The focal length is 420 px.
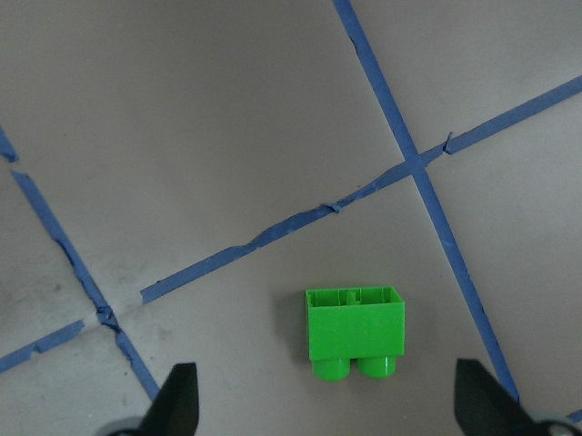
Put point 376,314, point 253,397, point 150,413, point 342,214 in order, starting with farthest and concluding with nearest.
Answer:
1. point 253,397
2. point 342,214
3. point 376,314
4. point 150,413

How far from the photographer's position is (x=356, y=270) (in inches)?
11.79

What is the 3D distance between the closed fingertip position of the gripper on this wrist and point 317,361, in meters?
0.126

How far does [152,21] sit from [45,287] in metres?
0.193

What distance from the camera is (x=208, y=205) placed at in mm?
287

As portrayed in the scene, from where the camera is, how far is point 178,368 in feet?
0.456

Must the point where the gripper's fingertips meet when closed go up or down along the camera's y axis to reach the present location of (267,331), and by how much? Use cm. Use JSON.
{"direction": "down", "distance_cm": 2.5}

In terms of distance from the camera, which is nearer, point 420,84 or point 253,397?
point 420,84

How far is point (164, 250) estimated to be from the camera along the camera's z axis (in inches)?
11.47

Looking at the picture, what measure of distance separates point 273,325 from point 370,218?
104 mm

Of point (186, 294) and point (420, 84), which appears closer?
point (420, 84)

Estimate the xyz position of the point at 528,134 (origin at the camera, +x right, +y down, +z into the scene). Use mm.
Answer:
(160, -57, 287)

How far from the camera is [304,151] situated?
283 millimetres

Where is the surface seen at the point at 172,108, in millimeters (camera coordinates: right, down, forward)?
(-78, -71, 274)

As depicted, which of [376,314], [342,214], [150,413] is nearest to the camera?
[150,413]

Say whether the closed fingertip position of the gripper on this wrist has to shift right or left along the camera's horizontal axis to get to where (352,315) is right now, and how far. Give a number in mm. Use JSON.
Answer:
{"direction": "right", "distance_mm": 26}

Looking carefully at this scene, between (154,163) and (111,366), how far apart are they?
15.1cm

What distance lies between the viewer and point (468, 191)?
292 millimetres

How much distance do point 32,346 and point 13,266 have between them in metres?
0.060

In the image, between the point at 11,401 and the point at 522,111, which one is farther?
the point at 11,401

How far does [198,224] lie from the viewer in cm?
28.9

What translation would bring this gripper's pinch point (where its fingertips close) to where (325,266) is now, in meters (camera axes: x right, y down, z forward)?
(0.011, -0.023, 0.138)

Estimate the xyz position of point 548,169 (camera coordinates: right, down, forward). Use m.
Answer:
(0.177, -0.034, 0.292)

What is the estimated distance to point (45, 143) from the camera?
27.5cm

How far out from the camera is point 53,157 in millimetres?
277

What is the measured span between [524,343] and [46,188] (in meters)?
0.356

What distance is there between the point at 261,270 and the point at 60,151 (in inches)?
6.07
